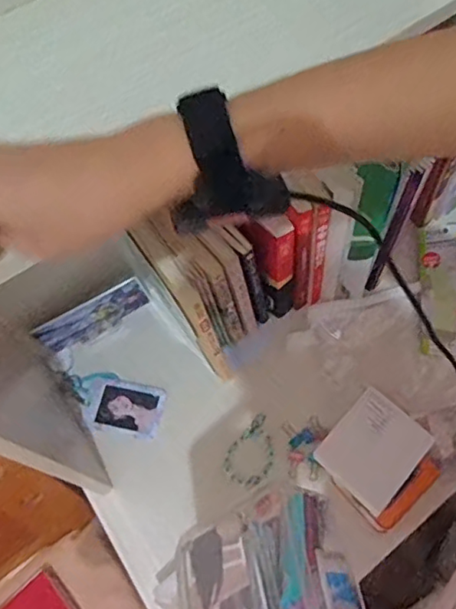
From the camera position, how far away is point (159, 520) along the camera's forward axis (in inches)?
30.39

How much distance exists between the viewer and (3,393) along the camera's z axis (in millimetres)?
723

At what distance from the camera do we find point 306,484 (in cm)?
73.6

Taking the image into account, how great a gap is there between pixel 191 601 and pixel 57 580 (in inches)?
25.21

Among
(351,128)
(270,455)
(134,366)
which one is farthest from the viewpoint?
(134,366)

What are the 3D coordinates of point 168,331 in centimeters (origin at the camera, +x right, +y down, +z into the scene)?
(-8.6, 3.8, 86.9)

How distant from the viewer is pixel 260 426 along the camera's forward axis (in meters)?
0.772

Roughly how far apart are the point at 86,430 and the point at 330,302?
0.378 m

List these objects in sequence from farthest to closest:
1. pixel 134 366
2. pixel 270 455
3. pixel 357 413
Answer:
pixel 134 366, pixel 270 455, pixel 357 413

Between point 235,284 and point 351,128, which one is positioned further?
point 235,284

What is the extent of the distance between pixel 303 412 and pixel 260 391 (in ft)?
0.212

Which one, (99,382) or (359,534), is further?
(99,382)

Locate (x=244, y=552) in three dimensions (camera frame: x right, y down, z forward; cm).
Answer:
(1.3, 15.9, 38.3)

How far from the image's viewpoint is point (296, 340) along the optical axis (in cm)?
79.4

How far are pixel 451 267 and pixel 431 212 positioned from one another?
0.409ft

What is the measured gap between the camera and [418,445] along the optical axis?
0.617 meters

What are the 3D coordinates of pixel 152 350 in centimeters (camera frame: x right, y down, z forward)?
(-11.0, 6.5, 86.5)

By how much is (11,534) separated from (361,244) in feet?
2.266

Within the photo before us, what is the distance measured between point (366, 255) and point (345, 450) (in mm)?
241

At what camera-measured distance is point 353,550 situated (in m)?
0.681

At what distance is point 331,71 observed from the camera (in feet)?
0.895

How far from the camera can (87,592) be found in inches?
37.48
